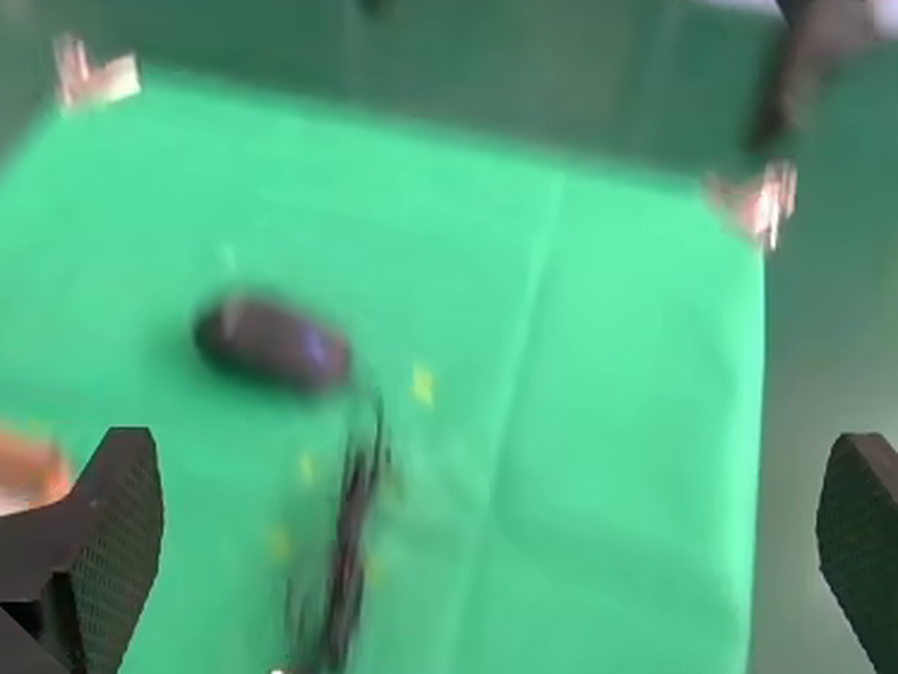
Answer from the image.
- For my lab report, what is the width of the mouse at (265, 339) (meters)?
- 0.052 meters
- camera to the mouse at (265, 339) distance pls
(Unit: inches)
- 24.9 inches
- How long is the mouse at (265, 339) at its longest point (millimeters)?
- 100 millimeters
